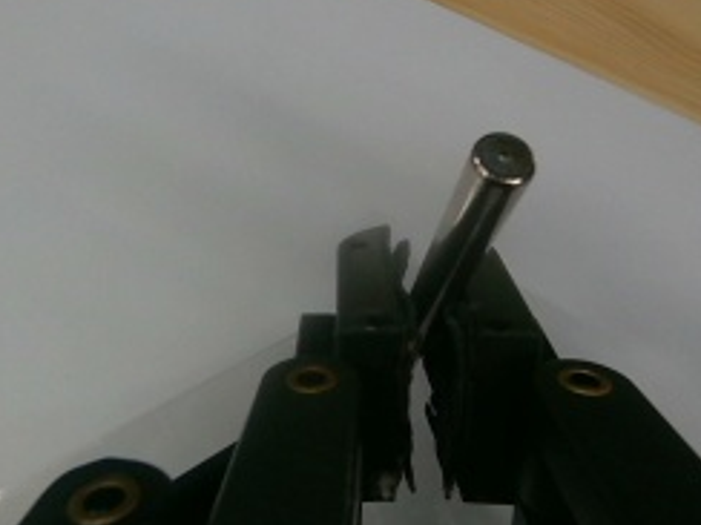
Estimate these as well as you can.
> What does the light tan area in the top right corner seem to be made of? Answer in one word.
Wood
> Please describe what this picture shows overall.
A black gripper with two jaws reaches up from the bottom of the picture and holds a shiny metal pin at a slant. Behind it is a plain, pale surface, with a light wooden area in the top right corner. The jaw pads look ragged along their inner edges.
> When you look at this photo, can you tell me which of the two, point (216, 394) or the similar metal pin at (475, 213), is positioned farther away from the camera that took it?
Point (216, 394) is farther.
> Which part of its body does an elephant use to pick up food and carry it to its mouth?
An elephant uses its trunk to pick up food.
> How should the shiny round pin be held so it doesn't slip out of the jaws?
Grip it firmly and evenly from both sides, since its smooth, rounded surface could slide or roll.
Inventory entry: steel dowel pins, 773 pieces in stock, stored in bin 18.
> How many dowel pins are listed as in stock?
The entry lists 773 pieces in stock.
